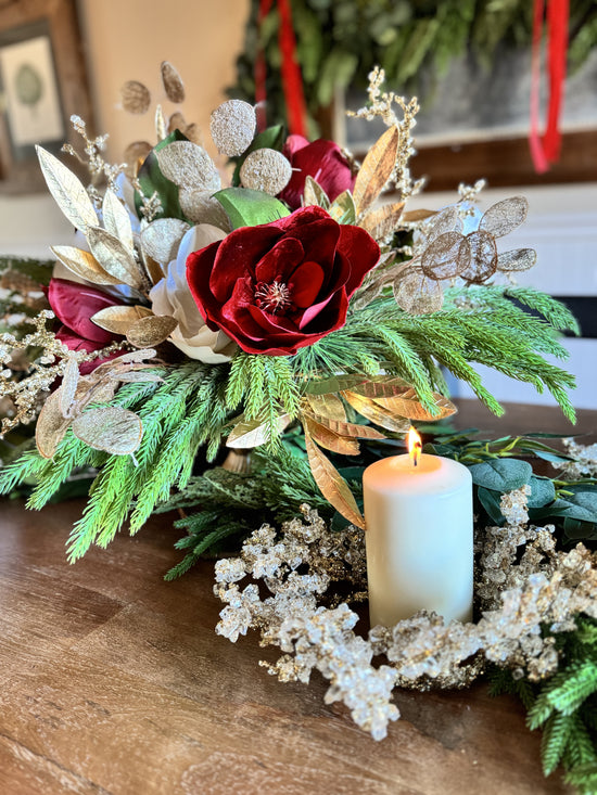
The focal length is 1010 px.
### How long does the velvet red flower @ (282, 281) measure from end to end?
Maybe 5.6 inches.

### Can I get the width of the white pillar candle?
That'd be about 2.8 inches.

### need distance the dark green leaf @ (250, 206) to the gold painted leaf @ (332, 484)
Just about 8.8 inches.

